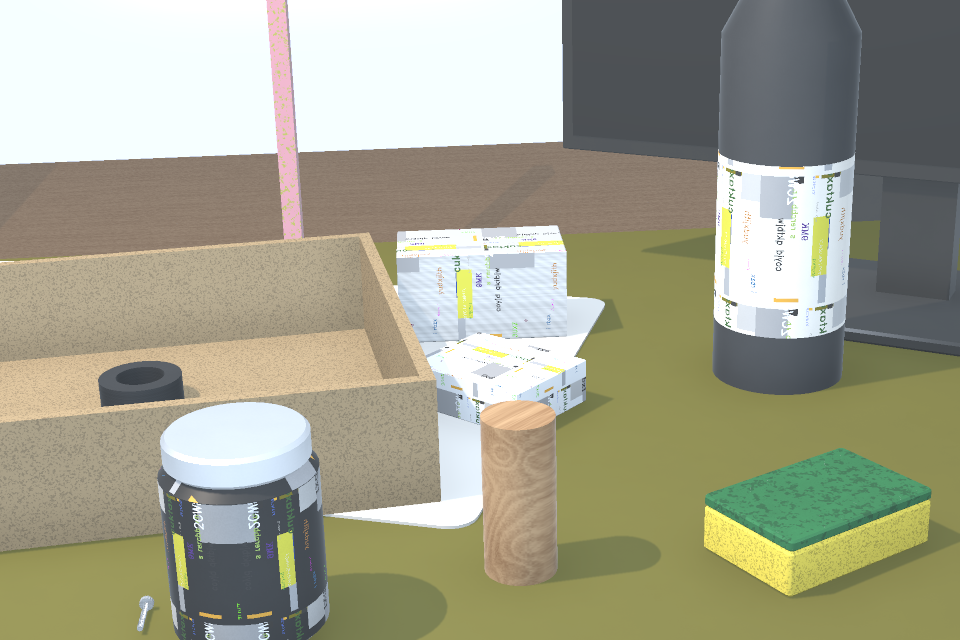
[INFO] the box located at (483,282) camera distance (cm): 108.1
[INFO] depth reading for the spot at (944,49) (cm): 106.1
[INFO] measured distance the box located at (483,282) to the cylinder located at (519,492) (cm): 35.6
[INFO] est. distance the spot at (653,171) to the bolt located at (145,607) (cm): 441.5
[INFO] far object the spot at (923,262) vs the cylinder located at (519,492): spot at (923,262)
